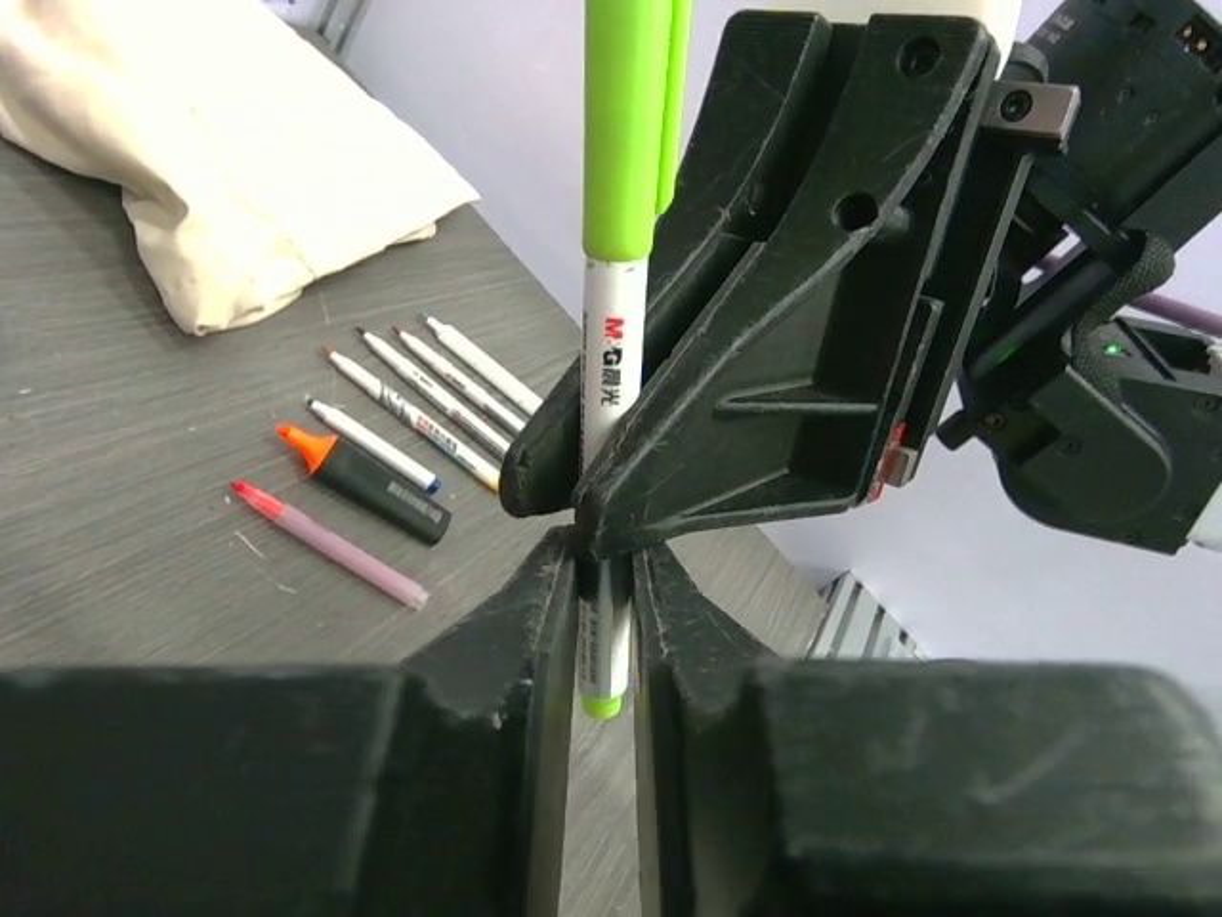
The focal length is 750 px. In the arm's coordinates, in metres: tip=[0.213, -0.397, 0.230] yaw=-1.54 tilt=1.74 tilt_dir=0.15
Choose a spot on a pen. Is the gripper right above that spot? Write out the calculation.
Pen: pixel (277, 511)
Spot straight below the gripper: (600, 546)
Offset right in the image ≈ -0.047 m
Offset up in the image ≈ 0.153 m
Image right, in the arm's axes = (cos(yaw), sin(yaw)) = (cos(-1.54), sin(-1.54)) = (0.031, -1.000)
Image up, in the arm's axes = (-sin(yaw), cos(yaw)) = (1.000, 0.031)
Move = offset right × image right + offset up × image up = -0.047 × (0.031, -1.000) + 0.153 × (1.000, 0.031) = (0.152, 0.052) m
New position = tip + move = (0.213, -0.397) + (0.152, 0.052) = (0.365, -0.345) m
Distance to move = √(0.152² + 0.052²) = 0.161 m
Lined up (within 0.02 m)? 0.161 ≥ 0.02, so no
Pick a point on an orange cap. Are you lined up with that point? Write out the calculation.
Orange cap: pixel (316, 447)
Spot straight below the gripper: (600, 546)
Offset right in the image ≈ -0.045 m
Offset up in the image ≈ 0.192 m
Image right, in the arm's axes = (cos(yaw), sin(yaw)) = (cos(-1.54), sin(-1.54)) = (0.031, -1.000)
Image up, in the arm's axes = (-sin(yaw), cos(yaw)) = (1.000, 0.031)
Move = offset right × image right + offset up × image up = -0.045 × (0.031, -1.000) + 0.192 × (1.000, 0.031) = (0.191, 0.051) m
New position = tip + move = (0.213, -0.397) + (0.191, 0.051) = (0.404, -0.346) m
Distance to move = √(0.191² + 0.051²) = 0.198 m
Lined up (within 0.02 m)? 0.198 ≥ 0.02, so no
